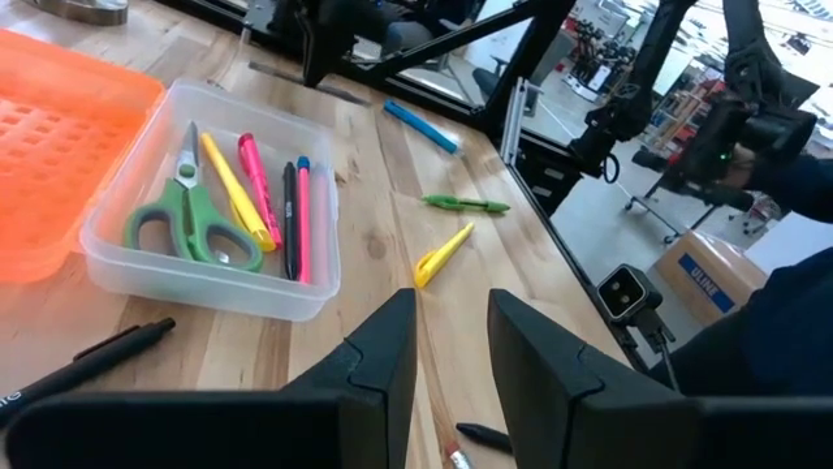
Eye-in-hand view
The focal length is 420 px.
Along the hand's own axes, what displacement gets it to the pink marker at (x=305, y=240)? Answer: 9.5 cm to the left, 5.2 cm down, 19.5 cm forward
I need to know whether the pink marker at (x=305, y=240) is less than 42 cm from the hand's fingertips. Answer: yep
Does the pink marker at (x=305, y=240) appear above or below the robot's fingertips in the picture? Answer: above
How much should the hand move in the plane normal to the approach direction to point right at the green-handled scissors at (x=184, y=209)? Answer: 16.4 cm to the left, 2.0 cm down
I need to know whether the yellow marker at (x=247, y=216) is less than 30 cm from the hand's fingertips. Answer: yep
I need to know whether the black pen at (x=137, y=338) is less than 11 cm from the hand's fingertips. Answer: nope
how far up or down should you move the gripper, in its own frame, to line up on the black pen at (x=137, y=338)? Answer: 6.1 cm down
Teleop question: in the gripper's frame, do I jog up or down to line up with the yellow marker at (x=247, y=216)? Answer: down
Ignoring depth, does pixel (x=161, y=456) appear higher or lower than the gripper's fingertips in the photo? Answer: lower
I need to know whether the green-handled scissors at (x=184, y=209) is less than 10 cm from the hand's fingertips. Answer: nope
